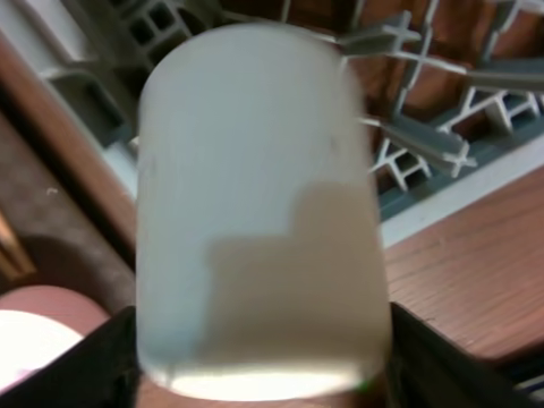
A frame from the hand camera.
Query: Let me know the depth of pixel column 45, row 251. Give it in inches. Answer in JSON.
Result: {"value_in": 9.8}
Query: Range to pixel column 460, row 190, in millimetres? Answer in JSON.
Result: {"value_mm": 211}
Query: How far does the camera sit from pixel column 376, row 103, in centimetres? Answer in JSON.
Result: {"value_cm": 22.2}
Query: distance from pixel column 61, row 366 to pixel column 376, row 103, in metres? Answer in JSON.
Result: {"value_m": 0.208}
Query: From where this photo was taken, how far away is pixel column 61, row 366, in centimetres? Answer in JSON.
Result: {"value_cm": 6.2}
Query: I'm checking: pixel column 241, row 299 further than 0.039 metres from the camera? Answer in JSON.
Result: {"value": true}
